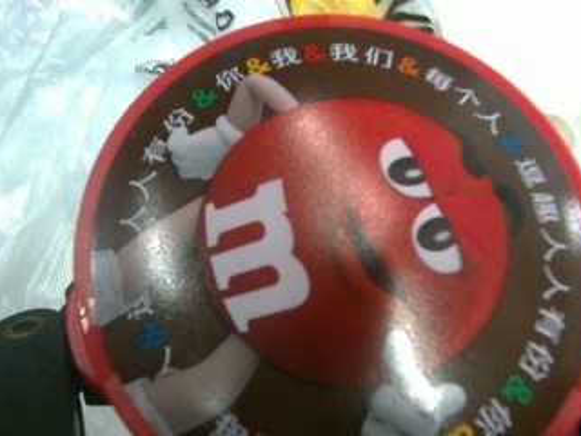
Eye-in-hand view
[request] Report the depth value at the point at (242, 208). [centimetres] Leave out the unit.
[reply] 6.5
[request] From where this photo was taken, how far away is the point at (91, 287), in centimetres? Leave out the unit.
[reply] 6.0
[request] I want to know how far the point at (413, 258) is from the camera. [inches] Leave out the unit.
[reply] 2.6
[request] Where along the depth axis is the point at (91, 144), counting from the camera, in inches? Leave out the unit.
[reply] 6.8
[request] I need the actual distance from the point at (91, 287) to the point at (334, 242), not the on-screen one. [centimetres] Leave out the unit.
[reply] 3.9
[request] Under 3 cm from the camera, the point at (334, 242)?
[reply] No
